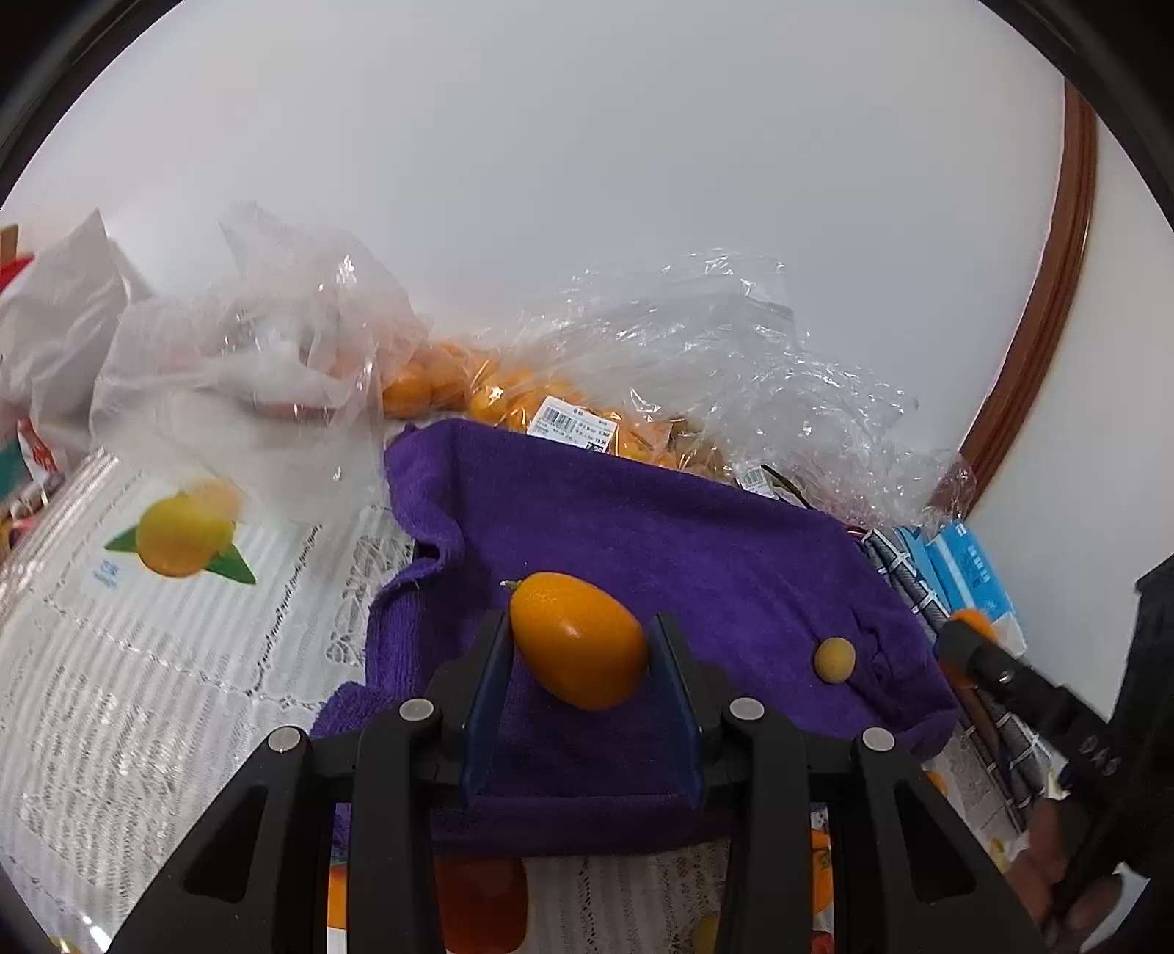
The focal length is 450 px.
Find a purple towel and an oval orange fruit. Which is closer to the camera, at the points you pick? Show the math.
Purple towel: pixel (760, 577), depth ≈ 29.4 cm
Oval orange fruit: pixel (577, 637), depth ≈ 11.1 cm
Comparison: 11.1 < 29.4
Closer: oval orange fruit
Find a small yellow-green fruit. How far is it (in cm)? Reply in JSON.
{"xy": [837, 654], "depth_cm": 22.5}
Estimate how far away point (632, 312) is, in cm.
36.9
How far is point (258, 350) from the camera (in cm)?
15.6
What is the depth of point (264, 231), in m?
0.134
